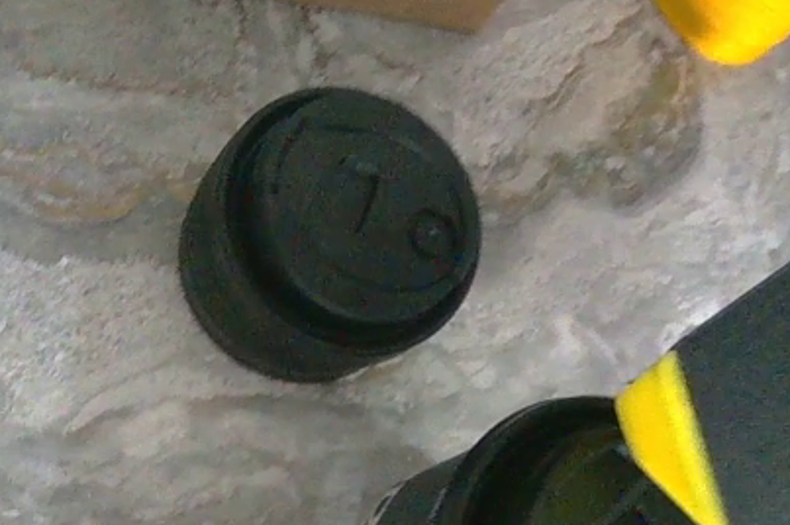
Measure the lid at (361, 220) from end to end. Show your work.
True size ≈ 7.4 cm
Edges: (361, 93), (361, 330)
Size in the image = 330 − 93 = 237 px
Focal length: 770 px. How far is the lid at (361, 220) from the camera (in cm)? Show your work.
Depth = focal length × true size / size in the image = 770 × 7.4 / 237 = 24.0 cm
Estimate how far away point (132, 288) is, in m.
0.266
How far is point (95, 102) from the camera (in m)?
0.276
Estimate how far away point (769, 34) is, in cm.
38.1
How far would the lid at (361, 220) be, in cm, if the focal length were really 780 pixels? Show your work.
Depth = focal length × true size / size in the image = 780 × 7.4 / 237 = 24.4 cm
